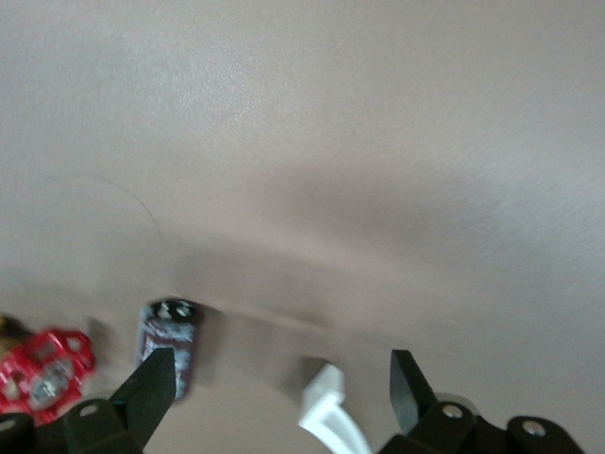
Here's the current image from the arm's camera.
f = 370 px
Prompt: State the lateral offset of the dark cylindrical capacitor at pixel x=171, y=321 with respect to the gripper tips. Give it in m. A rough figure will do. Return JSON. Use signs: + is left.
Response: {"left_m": 0.05}

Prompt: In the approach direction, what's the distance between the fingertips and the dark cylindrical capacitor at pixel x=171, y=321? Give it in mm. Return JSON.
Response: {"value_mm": 12}

